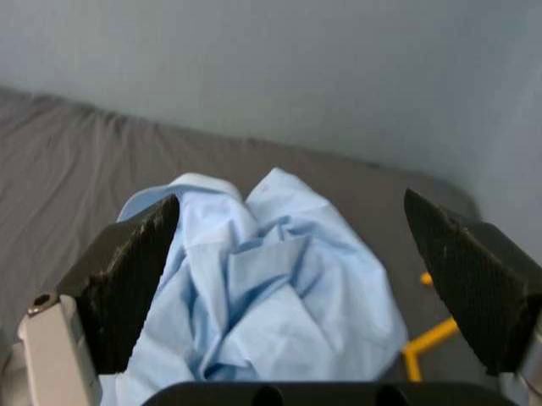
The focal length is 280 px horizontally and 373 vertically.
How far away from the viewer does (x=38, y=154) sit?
0.679 metres

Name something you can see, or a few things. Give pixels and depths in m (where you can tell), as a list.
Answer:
- shirt (271, 288): 0.339 m
- yellow hanger (428, 339)

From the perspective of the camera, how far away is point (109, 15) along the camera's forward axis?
0.587 m

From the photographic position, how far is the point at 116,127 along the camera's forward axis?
720 millimetres

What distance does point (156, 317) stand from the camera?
0.340m

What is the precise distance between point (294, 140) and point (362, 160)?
14.2 centimetres

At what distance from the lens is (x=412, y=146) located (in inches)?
19.68

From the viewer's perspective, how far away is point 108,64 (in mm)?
661

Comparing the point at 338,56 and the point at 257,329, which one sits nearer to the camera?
the point at 257,329

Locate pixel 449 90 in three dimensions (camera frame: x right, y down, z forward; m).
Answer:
(0.283, -0.134, 0.427)

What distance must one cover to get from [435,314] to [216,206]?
319 mm

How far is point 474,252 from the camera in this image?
0.083 meters

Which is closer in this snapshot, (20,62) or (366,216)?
(366,216)

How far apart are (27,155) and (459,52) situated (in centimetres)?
92.5

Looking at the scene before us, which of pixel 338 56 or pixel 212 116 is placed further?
pixel 212 116

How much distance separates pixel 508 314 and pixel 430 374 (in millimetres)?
318

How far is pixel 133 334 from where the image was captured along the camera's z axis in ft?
0.289

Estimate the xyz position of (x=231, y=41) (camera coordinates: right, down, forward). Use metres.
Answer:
(-0.070, -0.231, 0.521)
